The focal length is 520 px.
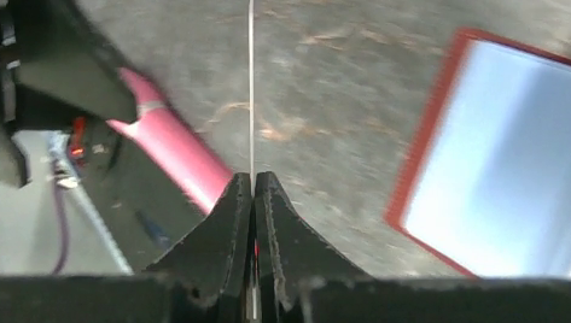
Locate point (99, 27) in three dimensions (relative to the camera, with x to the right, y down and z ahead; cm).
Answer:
(-18.4, -13.4, 50.0)

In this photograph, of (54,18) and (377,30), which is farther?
(377,30)

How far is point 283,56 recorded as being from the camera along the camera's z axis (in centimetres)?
32.6

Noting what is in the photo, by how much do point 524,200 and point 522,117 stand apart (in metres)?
0.035

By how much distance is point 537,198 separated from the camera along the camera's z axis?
215mm

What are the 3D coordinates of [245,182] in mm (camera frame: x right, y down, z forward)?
(-10, 5, 132)

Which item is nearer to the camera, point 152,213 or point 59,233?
point 152,213

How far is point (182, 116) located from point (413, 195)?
0.692 feet

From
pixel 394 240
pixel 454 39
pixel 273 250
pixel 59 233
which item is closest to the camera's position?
pixel 273 250

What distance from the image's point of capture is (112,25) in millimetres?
481

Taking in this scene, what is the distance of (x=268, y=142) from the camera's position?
338 millimetres

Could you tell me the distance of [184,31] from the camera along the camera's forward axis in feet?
1.309

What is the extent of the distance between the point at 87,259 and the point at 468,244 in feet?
1.329

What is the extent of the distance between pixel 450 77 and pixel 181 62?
0.747ft

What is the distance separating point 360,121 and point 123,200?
261 mm

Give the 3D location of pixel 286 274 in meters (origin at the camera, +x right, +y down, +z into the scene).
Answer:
(0.000, 0.016, 0.078)

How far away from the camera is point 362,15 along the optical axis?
282 millimetres

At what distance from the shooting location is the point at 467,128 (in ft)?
0.775

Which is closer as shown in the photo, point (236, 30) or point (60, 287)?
point (60, 287)

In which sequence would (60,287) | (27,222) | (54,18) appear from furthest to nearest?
(27,222) > (54,18) > (60,287)

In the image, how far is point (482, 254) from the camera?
23.3 centimetres

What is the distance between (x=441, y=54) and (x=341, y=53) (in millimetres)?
62

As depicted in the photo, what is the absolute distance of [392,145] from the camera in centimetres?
27.3
